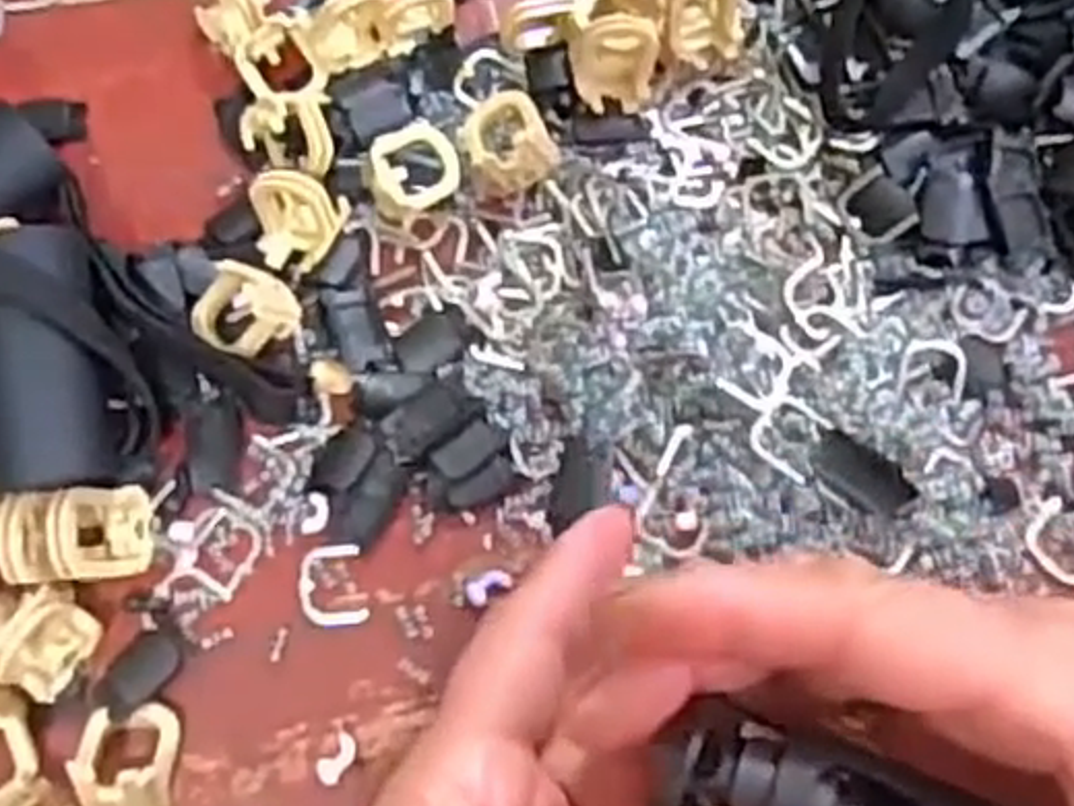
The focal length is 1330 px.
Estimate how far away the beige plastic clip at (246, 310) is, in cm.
34.2
